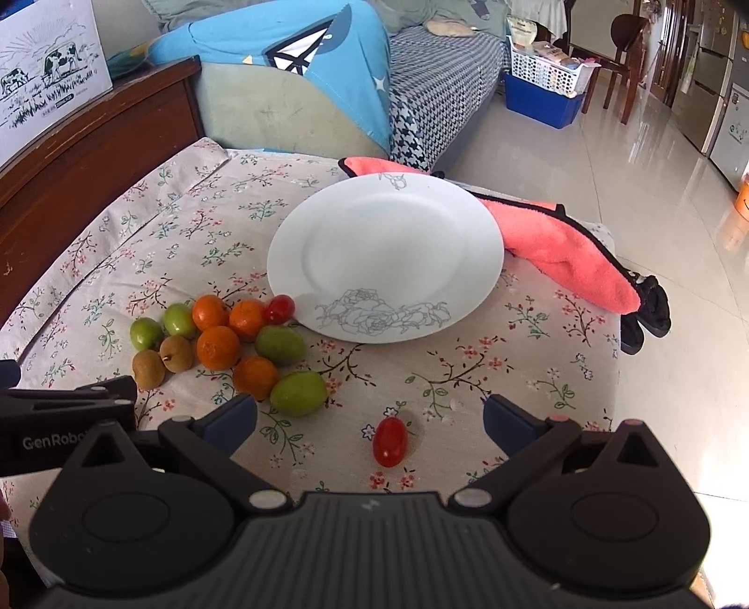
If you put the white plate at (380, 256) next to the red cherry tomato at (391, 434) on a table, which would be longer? the white plate
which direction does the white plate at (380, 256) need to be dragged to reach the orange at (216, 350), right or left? left
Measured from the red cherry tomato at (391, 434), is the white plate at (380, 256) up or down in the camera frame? up
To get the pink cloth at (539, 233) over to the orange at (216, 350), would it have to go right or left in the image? left
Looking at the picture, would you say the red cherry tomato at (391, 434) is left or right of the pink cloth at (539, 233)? left
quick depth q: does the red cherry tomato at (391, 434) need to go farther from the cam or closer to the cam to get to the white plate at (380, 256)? farther
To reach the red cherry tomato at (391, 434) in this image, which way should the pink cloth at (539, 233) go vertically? down
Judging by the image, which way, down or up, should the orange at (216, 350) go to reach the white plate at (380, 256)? up
